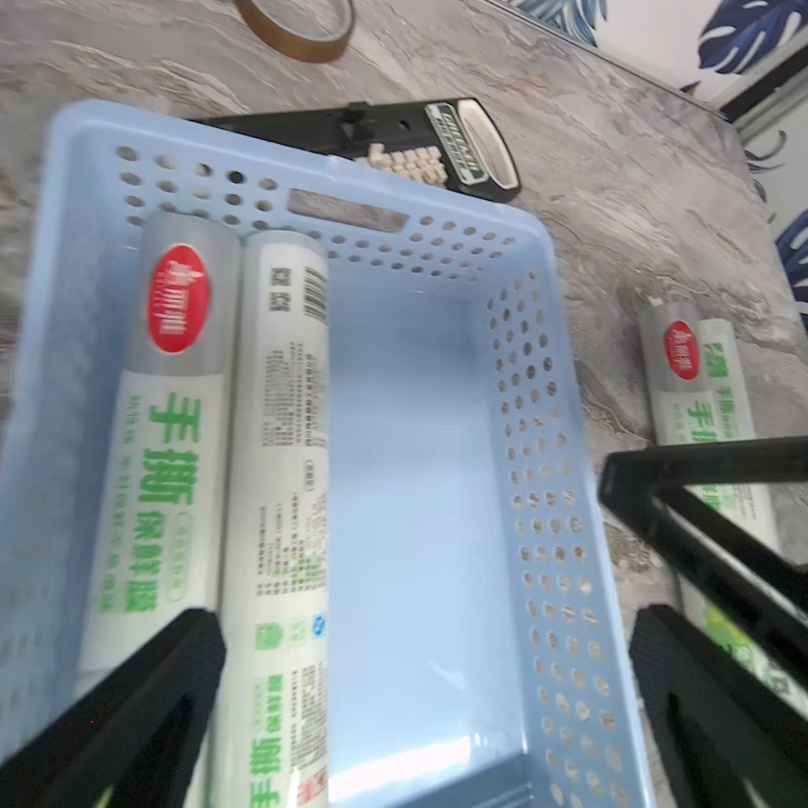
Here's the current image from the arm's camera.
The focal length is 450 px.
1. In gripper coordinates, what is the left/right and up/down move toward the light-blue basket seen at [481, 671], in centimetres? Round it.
Right 3 cm, then down 18 cm.
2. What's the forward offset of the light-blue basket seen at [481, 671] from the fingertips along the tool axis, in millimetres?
108 mm.
